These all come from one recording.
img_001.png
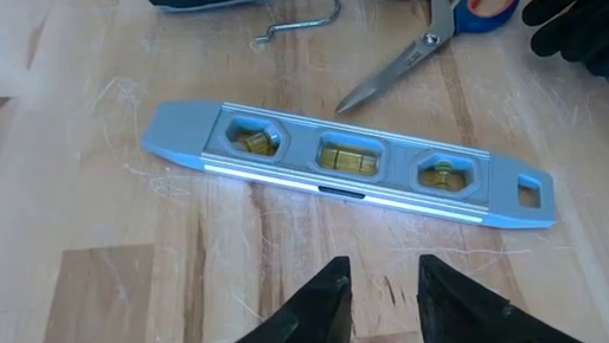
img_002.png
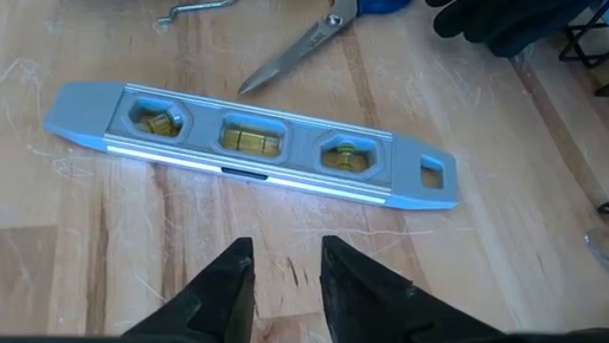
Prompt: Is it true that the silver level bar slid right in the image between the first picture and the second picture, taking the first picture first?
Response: No.

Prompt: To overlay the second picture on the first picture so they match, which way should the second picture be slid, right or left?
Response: Right.

